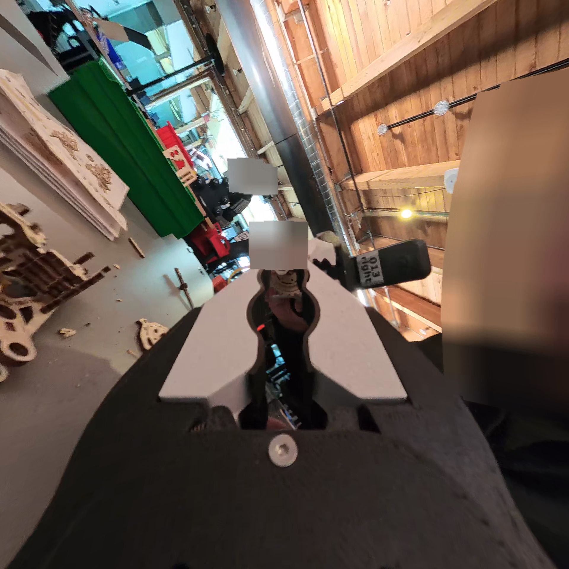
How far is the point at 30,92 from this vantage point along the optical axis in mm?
302

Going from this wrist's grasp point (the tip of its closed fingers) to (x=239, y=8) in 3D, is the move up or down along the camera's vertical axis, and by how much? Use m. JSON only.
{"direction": "up", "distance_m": 3.918}

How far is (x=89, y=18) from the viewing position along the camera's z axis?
7.786ft

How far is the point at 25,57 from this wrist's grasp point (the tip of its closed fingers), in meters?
0.575

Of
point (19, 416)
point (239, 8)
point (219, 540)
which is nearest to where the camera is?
point (219, 540)

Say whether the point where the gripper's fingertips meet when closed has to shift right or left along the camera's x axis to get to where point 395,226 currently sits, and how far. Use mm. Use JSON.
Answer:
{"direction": "right", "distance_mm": 1973}

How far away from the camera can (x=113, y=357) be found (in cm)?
18.3

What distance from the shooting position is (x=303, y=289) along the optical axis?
119 mm

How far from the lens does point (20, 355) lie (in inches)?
4.30

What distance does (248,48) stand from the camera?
11.683ft

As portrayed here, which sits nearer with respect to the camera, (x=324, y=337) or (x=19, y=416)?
(x=324, y=337)

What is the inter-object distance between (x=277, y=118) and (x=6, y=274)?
15.639ft

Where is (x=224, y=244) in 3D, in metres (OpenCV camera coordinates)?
(-0.586, -0.386, 2.332)

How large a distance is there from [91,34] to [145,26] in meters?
4.068

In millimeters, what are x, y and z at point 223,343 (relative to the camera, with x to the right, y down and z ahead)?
(-20, 19, 79)

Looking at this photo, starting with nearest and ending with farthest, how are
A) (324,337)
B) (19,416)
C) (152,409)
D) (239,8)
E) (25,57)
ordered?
1. (152,409)
2. (324,337)
3. (19,416)
4. (25,57)
5. (239,8)

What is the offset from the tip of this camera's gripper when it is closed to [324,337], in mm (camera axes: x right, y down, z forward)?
(13, 33, -71)

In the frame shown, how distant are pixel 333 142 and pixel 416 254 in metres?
4.646

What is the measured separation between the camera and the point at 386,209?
4.190 metres

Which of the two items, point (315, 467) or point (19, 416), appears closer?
point (315, 467)

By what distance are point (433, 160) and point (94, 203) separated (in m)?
3.669

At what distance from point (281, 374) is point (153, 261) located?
3500mm

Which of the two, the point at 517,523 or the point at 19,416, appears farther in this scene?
the point at 19,416

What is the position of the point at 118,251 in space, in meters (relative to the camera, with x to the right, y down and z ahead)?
(-0.203, -0.040, 0.292)

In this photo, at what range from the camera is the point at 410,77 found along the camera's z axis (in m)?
2.648

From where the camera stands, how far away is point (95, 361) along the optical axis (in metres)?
0.165
